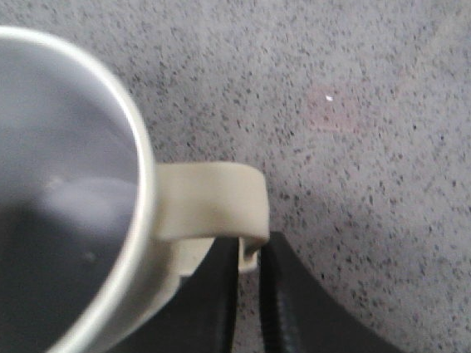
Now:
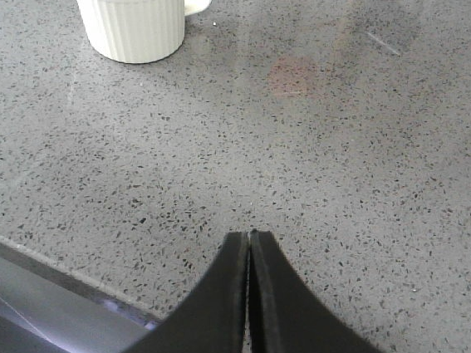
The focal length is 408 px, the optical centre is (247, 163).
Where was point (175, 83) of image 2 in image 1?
out of view
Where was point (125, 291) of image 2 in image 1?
out of view
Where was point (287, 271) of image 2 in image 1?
on the gripper
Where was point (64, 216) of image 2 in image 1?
out of view
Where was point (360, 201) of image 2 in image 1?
out of view
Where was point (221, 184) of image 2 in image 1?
out of view
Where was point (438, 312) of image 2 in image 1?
out of view
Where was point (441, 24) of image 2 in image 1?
out of view
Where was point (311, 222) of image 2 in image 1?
out of view
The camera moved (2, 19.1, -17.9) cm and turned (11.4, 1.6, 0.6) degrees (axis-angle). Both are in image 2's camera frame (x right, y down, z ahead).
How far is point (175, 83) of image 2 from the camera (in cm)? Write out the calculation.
In image 1: out of view, so can't triangulate
Estimated depth ≈ 30.1 cm
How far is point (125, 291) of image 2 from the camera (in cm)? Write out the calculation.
In image 1: out of view, so can't triangulate
Estimated depth ≈ 20.8 cm
